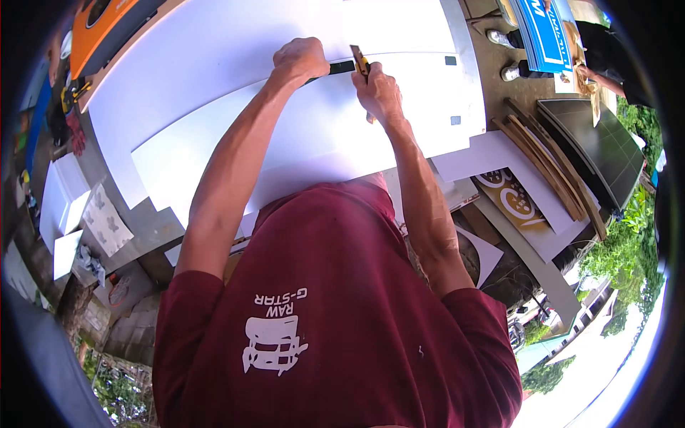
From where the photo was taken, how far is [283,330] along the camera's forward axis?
0.183 meters

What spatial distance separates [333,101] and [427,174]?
253 mm

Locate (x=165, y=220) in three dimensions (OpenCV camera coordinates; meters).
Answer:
(-0.527, -0.001, 0.522)

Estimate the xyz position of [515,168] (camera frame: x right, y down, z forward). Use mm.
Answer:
(1105, -325, 997)

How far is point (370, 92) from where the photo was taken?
1.018ft

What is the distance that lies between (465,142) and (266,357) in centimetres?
60.9

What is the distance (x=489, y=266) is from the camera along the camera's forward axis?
0.838 meters

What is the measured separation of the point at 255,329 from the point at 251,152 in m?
0.204

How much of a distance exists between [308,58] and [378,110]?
0.449 ft

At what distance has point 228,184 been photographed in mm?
234

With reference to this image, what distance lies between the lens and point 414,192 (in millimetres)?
329

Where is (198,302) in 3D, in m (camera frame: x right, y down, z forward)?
(-0.131, 0.078, 0.167)

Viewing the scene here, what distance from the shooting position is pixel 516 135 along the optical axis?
1.031 m

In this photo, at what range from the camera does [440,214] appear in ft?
1.042

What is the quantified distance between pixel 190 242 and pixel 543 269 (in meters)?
1.232

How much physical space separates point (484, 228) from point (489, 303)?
0.937 meters

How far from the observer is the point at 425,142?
0.470m

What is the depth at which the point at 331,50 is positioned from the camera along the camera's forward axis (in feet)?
1.145
